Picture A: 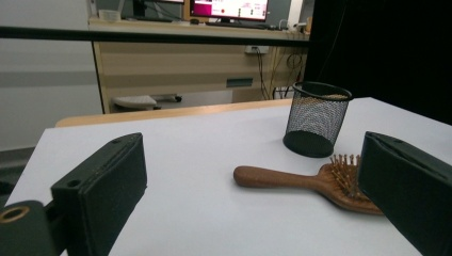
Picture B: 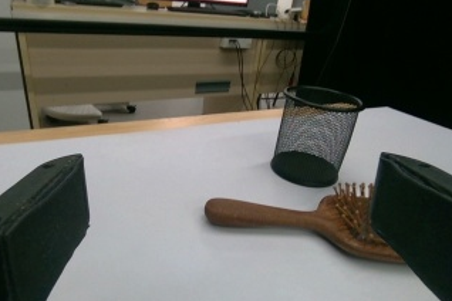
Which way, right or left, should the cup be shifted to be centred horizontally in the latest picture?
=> left
